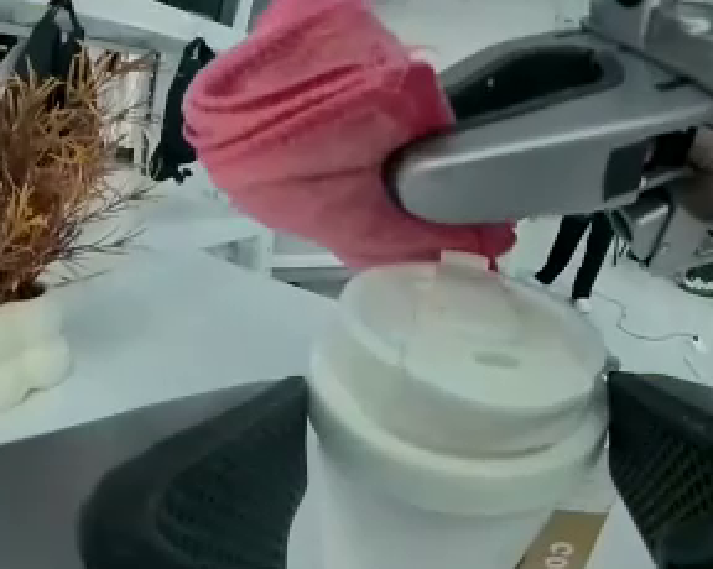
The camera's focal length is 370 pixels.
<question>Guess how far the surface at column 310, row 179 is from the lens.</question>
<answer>around 0.106 meters</answer>
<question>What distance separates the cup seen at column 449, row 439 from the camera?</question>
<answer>around 0.070 meters</answer>
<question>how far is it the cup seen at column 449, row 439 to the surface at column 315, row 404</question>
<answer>around 0.040 meters</answer>
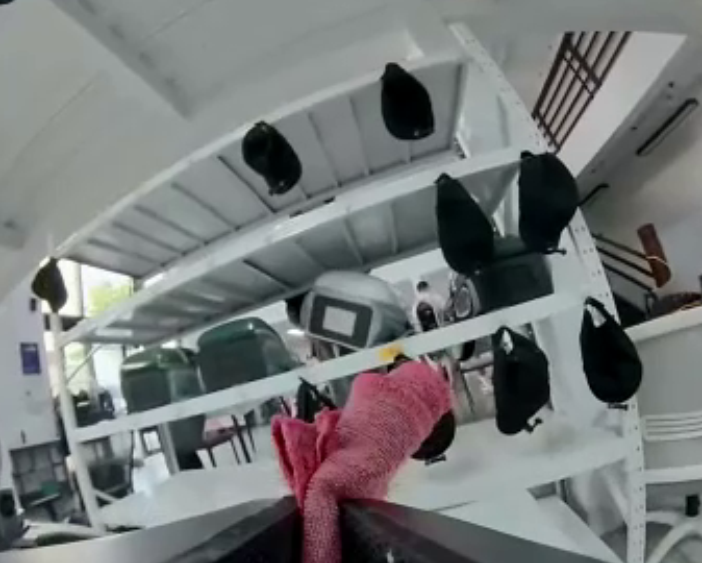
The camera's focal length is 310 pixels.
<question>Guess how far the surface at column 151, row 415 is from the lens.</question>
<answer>around 0.854 meters</answer>
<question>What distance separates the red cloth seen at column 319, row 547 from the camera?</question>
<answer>around 0.079 meters</answer>
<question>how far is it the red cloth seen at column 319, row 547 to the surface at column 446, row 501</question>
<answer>around 0.723 meters</answer>
